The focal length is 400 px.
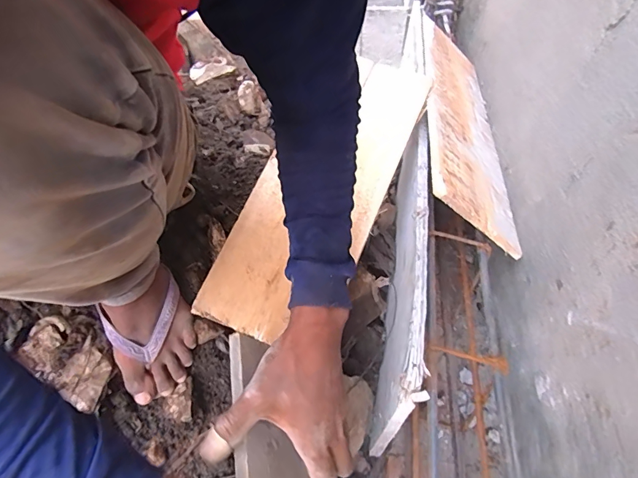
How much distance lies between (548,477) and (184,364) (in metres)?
0.443

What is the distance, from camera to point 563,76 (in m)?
0.476

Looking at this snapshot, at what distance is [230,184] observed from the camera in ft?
2.061

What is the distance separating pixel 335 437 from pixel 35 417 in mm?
232

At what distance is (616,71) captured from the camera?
369 millimetres

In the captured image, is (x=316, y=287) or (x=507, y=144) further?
(x=507, y=144)

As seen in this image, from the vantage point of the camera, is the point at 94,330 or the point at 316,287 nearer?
the point at 316,287

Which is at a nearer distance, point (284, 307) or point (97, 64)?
point (97, 64)

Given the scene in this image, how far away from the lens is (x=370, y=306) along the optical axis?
2.047ft

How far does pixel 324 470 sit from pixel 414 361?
0.131m

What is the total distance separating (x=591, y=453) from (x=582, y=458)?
17 millimetres

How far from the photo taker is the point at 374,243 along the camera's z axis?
0.661 meters

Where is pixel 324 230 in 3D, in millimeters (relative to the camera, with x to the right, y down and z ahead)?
(5, -8, 384)

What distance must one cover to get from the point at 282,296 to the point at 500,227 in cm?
31.3

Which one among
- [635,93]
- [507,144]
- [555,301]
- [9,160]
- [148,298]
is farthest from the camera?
[507,144]

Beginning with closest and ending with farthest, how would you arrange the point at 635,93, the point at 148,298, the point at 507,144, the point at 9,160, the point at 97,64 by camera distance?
the point at 9,160 → the point at 97,64 → the point at 635,93 → the point at 148,298 → the point at 507,144

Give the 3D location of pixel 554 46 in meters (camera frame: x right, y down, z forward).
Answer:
(0.312, -0.256, 0.524)

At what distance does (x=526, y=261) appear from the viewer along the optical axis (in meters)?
0.528

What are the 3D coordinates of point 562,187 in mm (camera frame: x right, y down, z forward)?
(275, -58, 446)

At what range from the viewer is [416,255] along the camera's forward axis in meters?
0.485

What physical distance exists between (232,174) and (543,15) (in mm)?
525

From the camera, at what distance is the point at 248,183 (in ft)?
2.121

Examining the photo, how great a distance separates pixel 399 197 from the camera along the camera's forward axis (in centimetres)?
70.7
